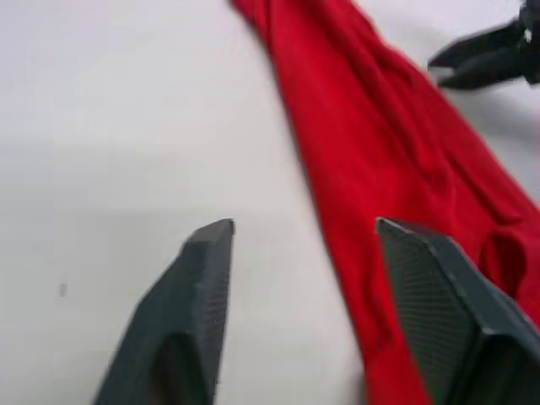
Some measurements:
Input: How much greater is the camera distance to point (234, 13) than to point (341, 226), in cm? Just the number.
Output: 9.2
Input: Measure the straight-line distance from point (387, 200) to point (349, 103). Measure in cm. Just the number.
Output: 7.5
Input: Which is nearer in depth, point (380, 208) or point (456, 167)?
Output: point (380, 208)
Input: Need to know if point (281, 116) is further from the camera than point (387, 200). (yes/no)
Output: yes
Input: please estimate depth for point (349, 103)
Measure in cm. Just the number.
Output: 22.4
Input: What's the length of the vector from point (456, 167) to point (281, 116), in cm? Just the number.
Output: 12.9
